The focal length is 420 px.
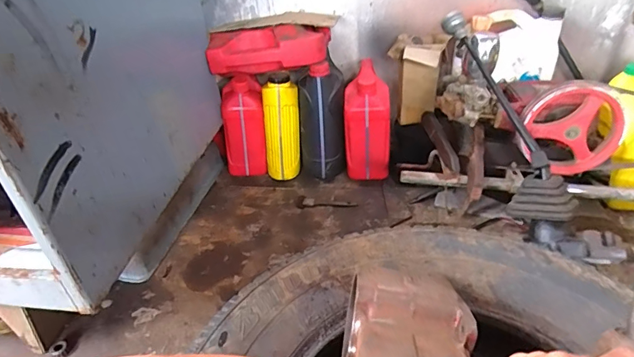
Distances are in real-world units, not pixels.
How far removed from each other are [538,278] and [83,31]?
29.44 inches

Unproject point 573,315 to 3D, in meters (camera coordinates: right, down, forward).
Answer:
(0.344, 0.184, 0.588)

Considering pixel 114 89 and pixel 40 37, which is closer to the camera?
pixel 40 37

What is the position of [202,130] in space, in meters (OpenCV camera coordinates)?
(-0.275, -0.116, 1.011)

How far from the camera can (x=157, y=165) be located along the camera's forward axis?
0.814 meters

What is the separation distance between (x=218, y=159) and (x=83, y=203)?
63.0 centimetres

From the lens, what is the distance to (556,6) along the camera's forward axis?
99.5cm

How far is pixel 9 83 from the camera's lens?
1.648ft

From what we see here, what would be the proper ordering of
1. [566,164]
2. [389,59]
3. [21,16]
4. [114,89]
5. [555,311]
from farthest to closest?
1. [389,59]
2. [566,164]
3. [114,89]
4. [555,311]
5. [21,16]

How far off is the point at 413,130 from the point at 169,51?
33.78 inches

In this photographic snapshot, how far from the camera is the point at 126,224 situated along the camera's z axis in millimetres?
704

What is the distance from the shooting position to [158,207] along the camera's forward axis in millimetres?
817

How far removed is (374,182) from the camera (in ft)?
3.727

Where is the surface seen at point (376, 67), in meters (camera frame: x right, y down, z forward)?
(0.160, -0.300, 1.146)

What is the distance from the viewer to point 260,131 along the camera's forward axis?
1128 millimetres

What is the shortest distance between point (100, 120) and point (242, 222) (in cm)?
47.2

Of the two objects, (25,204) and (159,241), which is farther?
(159,241)

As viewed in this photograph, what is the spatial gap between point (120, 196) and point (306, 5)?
67.2 cm

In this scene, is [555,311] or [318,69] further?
[318,69]

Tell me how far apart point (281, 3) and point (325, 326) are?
32.94 inches

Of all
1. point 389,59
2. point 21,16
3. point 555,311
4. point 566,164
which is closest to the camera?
point 21,16

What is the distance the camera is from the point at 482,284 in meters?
0.648

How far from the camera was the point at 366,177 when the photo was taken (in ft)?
3.736
